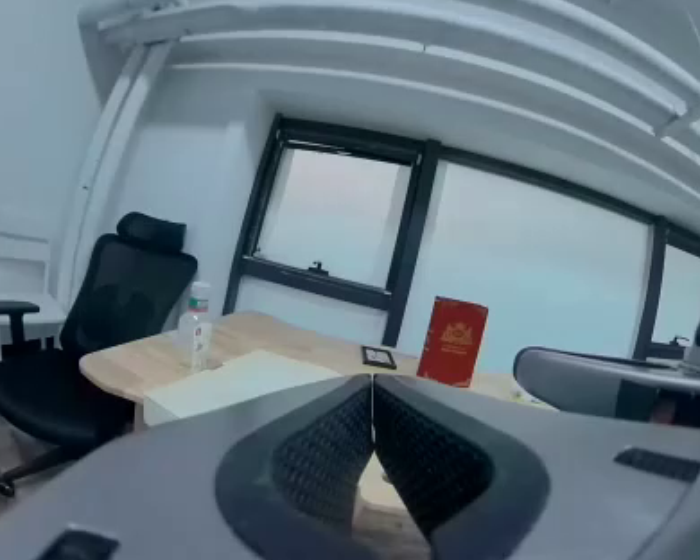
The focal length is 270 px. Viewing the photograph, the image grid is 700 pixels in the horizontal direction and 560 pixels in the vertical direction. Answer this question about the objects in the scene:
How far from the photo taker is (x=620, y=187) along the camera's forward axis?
1053mm

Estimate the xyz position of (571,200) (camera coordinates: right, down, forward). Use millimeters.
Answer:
(1298, -436, 1248)

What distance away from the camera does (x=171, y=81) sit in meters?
1.233

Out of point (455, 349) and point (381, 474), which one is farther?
point (455, 349)

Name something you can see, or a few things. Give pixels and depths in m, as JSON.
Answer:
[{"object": "strip", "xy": [239, 376], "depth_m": 0.514}]

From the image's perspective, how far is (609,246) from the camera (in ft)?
4.012

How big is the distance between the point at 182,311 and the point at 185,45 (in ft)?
4.846

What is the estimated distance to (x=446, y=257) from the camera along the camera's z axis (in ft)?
4.506

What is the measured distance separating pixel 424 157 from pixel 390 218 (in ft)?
1.237

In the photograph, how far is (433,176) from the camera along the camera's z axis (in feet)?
4.244

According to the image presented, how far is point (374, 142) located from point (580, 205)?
1.286 metres

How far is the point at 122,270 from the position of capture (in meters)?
1.040

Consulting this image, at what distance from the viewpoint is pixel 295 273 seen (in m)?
1.449

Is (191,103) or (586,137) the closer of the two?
(586,137)

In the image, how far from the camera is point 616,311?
1.234 meters

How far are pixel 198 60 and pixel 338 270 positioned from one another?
1.516 m

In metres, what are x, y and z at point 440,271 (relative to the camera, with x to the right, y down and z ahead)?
(0.477, -0.037, 1.381)
